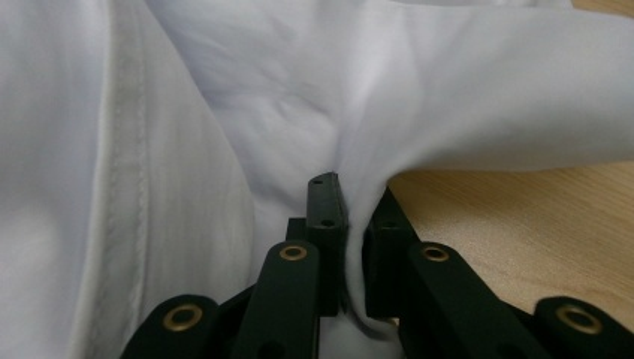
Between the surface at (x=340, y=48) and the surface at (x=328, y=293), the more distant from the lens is the surface at (x=340, y=48).
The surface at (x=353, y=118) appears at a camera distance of 0.114 m.
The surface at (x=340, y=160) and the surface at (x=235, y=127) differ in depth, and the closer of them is the surface at (x=340, y=160).
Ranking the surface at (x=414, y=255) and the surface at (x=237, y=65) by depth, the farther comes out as the surface at (x=237, y=65).
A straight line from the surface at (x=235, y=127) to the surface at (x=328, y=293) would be 0.080 m long.
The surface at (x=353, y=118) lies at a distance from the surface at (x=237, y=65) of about 0.056 m.
